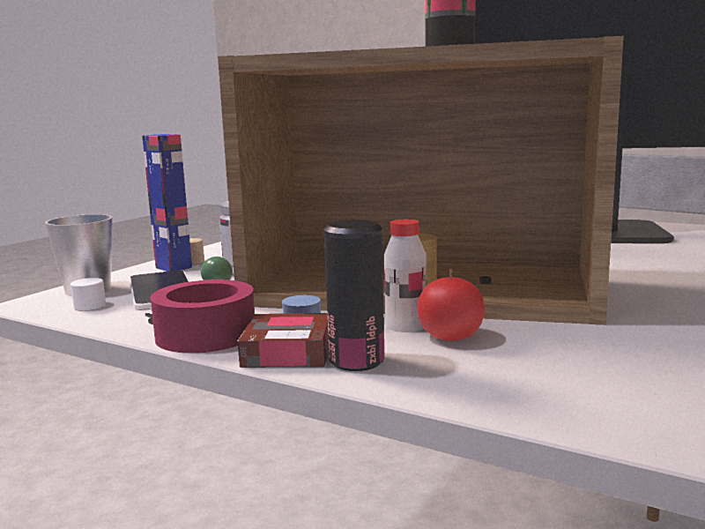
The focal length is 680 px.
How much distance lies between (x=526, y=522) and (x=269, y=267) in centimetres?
114.1

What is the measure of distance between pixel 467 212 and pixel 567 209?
130mm

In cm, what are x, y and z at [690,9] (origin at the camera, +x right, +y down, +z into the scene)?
(54.1, -40.9, 109.1)

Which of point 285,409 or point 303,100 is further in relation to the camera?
point 303,100

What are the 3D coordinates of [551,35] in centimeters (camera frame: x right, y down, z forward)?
(33.1, -38.1, 113.4)

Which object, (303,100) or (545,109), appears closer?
(545,109)

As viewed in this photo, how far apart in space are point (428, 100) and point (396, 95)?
4.4cm

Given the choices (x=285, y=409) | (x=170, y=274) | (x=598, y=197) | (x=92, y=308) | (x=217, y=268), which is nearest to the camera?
(x=285, y=409)

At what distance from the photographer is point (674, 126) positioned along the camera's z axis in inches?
44.74

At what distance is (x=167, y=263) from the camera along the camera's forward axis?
101.9cm

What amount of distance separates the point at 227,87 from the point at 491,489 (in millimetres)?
1415

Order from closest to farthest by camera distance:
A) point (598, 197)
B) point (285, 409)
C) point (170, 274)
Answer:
1. point (285, 409)
2. point (598, 197)
3. point (170, 274)

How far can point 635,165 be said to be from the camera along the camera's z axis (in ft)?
6.27

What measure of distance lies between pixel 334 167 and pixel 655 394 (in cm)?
53.9

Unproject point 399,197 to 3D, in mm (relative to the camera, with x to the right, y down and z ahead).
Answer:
(65, -92, 944)

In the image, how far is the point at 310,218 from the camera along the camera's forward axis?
0.98m

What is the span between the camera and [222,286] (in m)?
0.76

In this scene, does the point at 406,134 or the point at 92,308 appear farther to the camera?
the point at 406,134

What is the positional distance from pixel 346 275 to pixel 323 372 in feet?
0.31

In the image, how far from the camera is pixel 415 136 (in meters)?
0.92

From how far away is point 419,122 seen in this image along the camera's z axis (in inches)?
35.93

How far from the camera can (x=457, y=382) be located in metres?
0.60

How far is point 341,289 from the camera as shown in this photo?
61.0 cm
